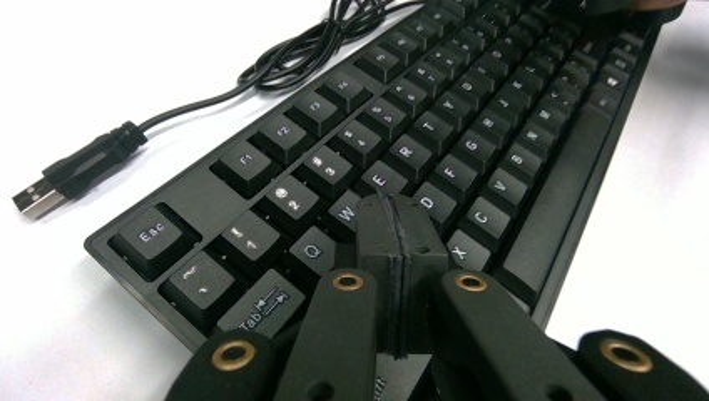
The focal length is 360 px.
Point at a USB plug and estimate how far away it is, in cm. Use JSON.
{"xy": [82, 169], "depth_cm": 12.8}
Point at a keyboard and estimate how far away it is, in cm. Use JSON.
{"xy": [464, 117], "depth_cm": 16.2}
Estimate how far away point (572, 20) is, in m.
0.23
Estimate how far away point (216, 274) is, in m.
0.10
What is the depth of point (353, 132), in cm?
14.3
